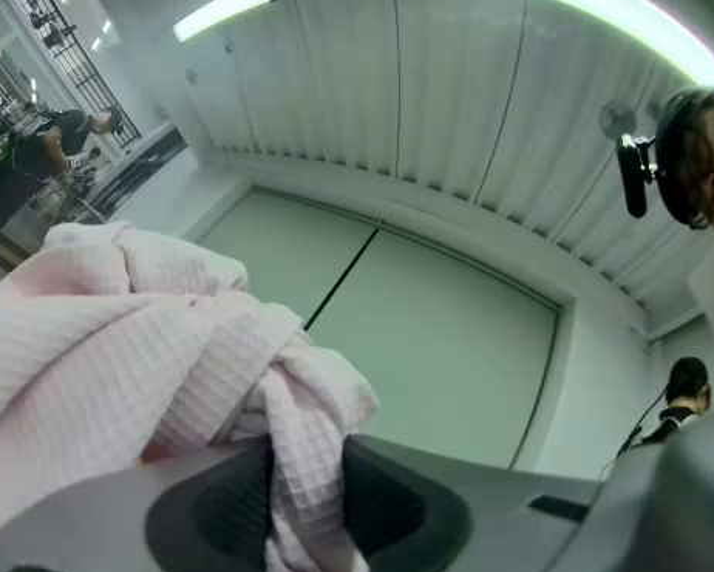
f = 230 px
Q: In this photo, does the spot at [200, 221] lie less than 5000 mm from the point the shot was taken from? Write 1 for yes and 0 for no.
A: 1
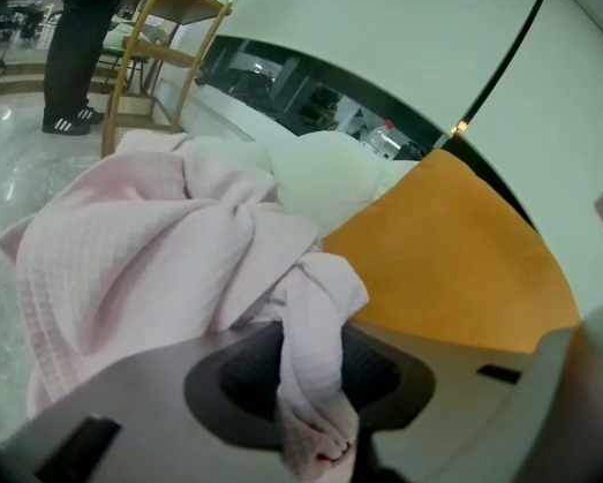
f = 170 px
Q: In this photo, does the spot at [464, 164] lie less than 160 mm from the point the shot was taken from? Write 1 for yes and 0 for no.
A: 0
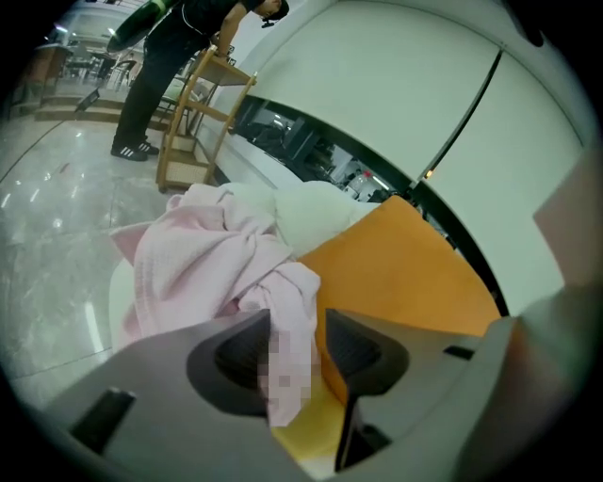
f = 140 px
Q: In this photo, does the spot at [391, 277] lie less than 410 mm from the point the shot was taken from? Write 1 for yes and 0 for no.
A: 1
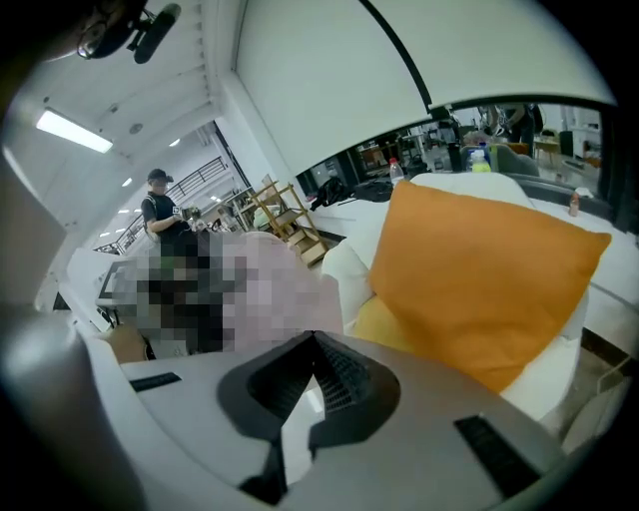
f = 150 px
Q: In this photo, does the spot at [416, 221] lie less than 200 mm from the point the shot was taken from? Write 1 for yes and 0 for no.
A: 0
